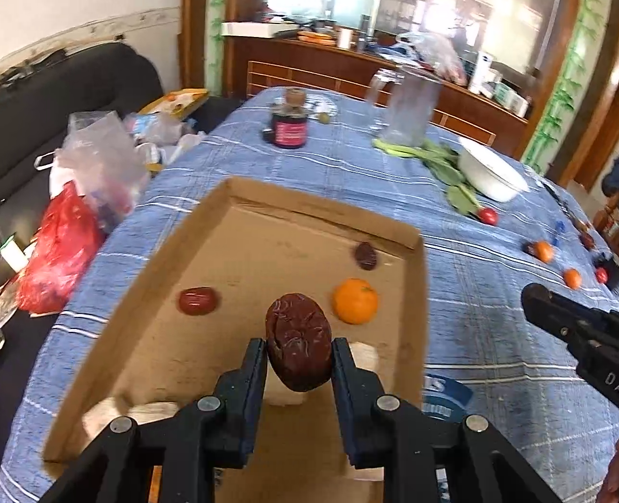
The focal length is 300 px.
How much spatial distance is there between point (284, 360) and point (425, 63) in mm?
1165

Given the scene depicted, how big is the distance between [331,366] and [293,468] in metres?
0.10

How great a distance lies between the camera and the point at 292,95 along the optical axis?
0.36m

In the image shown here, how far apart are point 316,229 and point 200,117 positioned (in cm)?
90.7

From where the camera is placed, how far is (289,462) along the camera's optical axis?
151 millimetres

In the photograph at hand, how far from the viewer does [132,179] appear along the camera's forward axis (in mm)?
623

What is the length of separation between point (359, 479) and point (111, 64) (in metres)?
1.29

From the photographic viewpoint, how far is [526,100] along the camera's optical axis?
0.76 metres

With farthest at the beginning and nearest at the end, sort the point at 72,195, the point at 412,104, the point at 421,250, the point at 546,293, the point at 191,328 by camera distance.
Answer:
the point at 72,195
the point at 412,104
the point at 421,250
the point at 191,328
the point at 546,293

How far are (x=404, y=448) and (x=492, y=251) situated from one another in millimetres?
356

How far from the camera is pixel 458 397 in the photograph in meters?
0.20

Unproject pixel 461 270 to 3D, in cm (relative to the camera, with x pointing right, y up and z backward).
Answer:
(17.1, -2.0, -30.2)

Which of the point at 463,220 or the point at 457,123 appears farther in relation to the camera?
the point at 457,123

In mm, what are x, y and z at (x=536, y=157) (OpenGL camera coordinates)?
(980, 423, -950)

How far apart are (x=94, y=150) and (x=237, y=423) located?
26.44 inches

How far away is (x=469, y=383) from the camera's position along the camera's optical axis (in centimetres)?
21.0

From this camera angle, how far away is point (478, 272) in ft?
1.00

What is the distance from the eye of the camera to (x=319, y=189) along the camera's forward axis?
330 mm

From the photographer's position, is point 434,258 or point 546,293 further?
point 434,258

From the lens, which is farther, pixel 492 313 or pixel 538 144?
pixel 538 144

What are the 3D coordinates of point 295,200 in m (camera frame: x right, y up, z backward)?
(-0.013, 0.050, -0.286)

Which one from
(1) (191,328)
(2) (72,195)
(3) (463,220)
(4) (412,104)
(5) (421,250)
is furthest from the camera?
(2) (72,195)

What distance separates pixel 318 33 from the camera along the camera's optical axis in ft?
2.81
